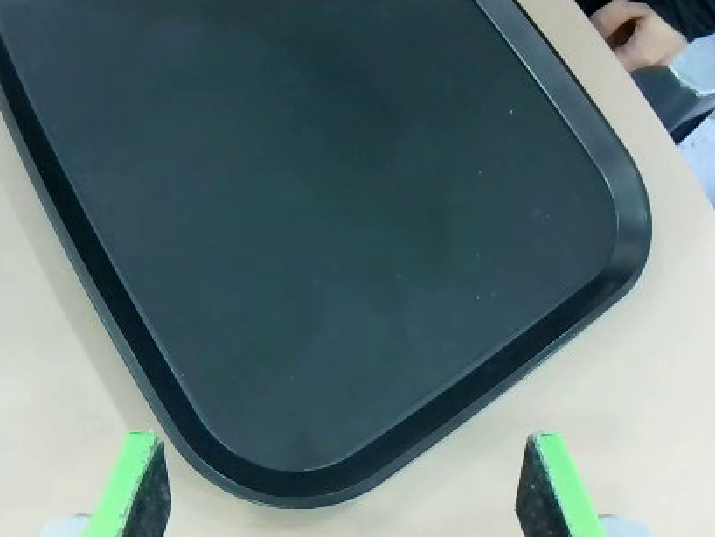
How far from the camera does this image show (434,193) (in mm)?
291

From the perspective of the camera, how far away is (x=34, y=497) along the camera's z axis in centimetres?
21.4

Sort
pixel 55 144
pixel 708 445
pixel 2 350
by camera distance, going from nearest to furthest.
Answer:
pixel 2 350
pixel 55 144
pixel 708 445

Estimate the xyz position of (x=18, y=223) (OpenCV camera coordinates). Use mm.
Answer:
(-145, -20, 242)

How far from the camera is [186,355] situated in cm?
24.2

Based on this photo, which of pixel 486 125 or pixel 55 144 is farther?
pixel 486 125

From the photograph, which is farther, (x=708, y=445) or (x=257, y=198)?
(x=708, y=445)

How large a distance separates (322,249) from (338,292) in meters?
0.02

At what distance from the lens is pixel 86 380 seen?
23.3cm

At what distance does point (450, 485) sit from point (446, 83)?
7.72 inches

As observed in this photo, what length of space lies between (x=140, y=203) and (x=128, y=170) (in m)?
0.02

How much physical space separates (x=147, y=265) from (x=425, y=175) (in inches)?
5.23

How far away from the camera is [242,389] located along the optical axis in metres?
0.24

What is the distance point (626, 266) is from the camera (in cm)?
30.0

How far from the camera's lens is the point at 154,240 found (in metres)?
0.25

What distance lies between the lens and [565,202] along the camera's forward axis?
309 mm

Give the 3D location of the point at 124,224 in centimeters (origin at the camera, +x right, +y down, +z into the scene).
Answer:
(-9.7, -1.8, 25.1)

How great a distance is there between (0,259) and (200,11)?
0.15 metres

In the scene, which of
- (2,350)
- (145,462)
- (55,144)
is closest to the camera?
(145,462)

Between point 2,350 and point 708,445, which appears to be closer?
point 2,350

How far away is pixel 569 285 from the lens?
29.5 cm

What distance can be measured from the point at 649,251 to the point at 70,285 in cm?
27.6

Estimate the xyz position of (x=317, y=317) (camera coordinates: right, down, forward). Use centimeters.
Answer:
(-1.7, 2.0, 26.0)
